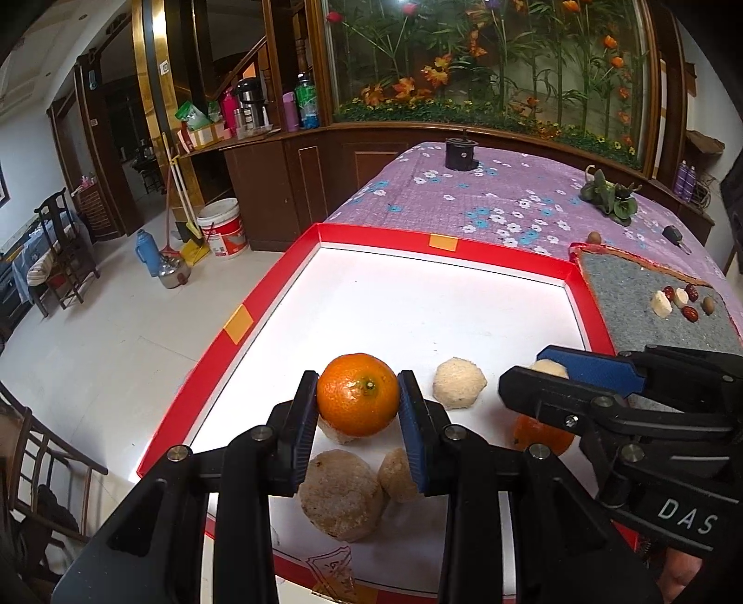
Suppose two grippers wait at opposite side edges of the image. Which one, right or left, has the longer reach to the purple flowered cloth seen at 502,195?
Answer:
left
Suppose you list the objects from nearest to farthest relative to the camera. Is the small nut seen at 593,238 listed later than the black cup?
Answer:
no
Suppose the image is mirrored across its vertical midline. Is the small nut seen at 593,238 then right or left of centre?
Answer:
left
If the image is cropped to the columns between its left edge and the small nut seen at 593,238's center, is the orange mandarin seen at 358,401's center inside the crop?
Answer:
yes
Scanning the photo from its right edge to its left, does the centre come before or after the purple flowered cloth seen at 502,195?
Answer:
after
